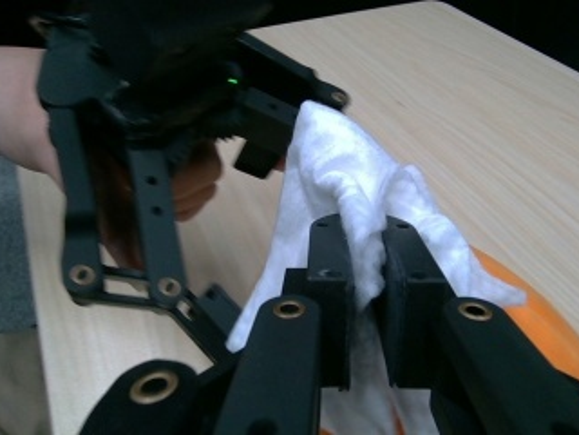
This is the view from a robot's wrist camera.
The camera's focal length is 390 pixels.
Could you estimate how far the white wipe at pixel x=344, y=198 is from the camera in centimetres? Just the number.
=> 9.6
Where along the depth axis is the spot at x=134, y=263, counting from the camera in centimetres? Just the number.
=> 14.4
Any idea how far the spot at x=134, y=263 is from the white wipe at pixel x=344, y=198 in centimetres? Just the number.
=> 8.6
In this picture, how far from the camera is the spot at x=82, y=55 in centimetres? Just the number.
=> 13.0
What's the 3D distance the spot at x=31, y=405 to the spot at x=198, y=321 in centimetres? Just the number.
=> 24.9
Tell me the distance from the viewpoint to the spot at x=538, y=116. Answer in centimetres. Just the number.
=> 39.0
